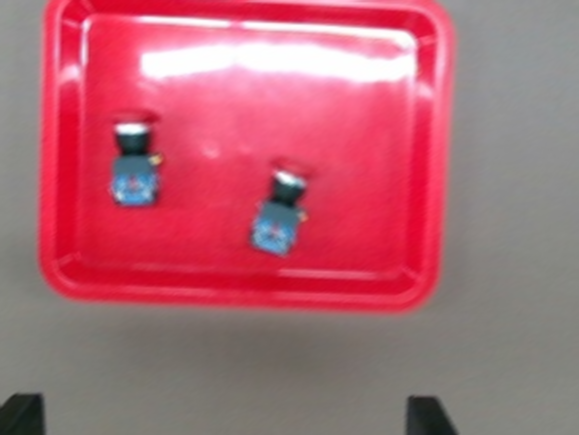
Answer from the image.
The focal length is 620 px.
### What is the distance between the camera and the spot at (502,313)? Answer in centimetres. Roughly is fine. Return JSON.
{"value_cm": 56}

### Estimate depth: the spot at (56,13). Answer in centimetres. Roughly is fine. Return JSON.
{"value_cm": 47}

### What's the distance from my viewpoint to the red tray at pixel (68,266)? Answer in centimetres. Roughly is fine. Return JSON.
{"value_cm": 51}

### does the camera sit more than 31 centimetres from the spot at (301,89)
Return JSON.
{"value": true}

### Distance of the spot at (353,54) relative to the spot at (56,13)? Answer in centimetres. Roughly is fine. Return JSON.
{"value_cm": 25}

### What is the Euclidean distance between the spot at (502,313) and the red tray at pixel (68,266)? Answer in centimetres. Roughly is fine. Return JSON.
{"value_cm": 38}

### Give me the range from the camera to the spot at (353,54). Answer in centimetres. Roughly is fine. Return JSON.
{"value_cm": 52}

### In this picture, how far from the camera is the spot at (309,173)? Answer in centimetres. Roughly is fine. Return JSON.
{"value_cm": 53}

